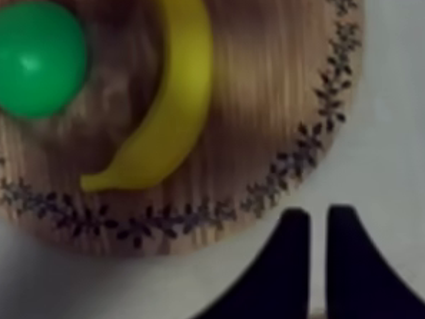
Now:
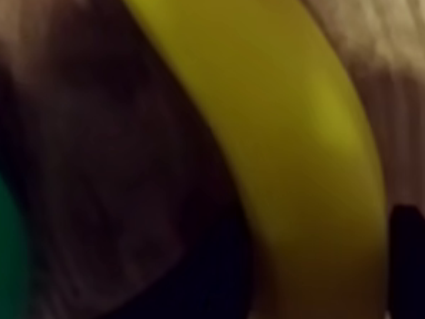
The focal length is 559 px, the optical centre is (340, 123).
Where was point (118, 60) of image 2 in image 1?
[118, 18]
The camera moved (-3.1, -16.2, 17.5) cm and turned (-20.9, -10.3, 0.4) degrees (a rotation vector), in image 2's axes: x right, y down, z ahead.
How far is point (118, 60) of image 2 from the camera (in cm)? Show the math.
Same point in image 1: (118, 18)
Lens distortion: too large to triangulate
Estimated depth ≈ 11.7 cm
